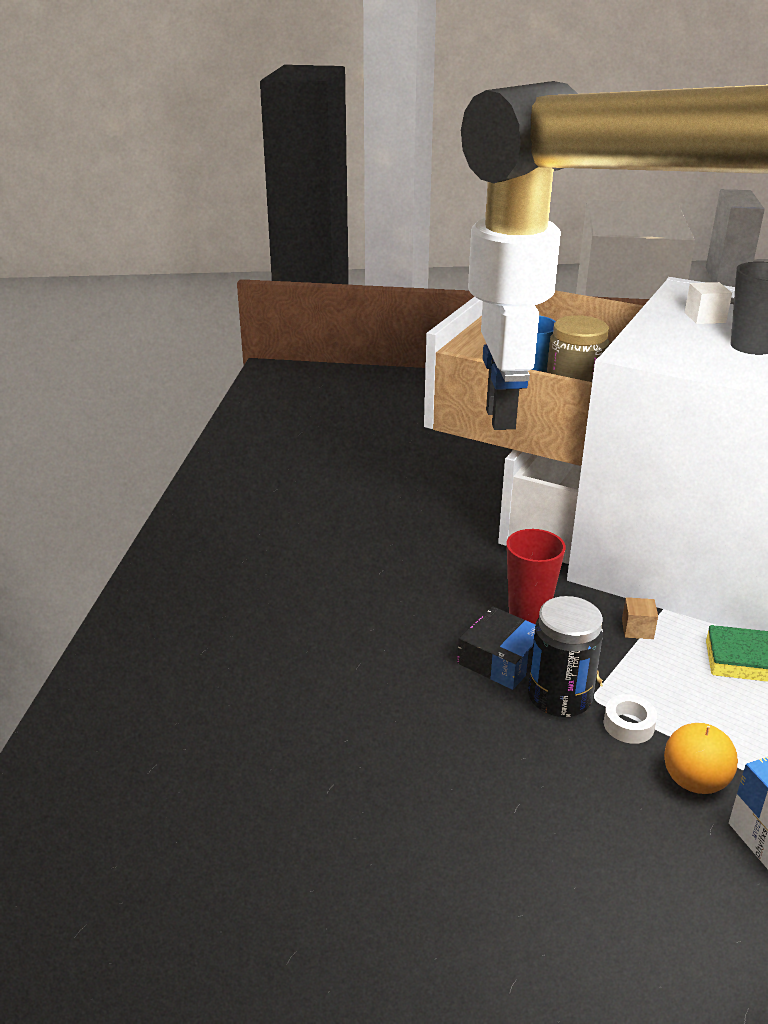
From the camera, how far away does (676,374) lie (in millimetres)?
1032

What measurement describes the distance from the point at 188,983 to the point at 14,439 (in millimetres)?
2392

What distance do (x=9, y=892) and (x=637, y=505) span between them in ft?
2.48

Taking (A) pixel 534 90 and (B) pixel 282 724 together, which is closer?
(A) pixel 534 90

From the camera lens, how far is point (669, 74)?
3902 mm

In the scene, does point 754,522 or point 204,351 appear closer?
point 754,522

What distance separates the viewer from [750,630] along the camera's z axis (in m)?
1.10

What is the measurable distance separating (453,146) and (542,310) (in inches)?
112.92

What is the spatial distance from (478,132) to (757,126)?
22.2 cm

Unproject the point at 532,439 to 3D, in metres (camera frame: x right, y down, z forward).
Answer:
(0.179, -0.087, 1.169)

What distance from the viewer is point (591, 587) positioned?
1.21 meters

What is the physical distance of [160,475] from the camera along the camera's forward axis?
2709mm

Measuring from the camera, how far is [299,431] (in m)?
1.56

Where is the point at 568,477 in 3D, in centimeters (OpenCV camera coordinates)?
(26.8, -5.0, 140.9)

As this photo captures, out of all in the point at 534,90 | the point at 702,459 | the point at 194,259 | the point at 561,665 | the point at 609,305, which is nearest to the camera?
the point at 534,90

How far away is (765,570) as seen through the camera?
3.556ft

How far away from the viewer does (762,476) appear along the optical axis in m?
1.03
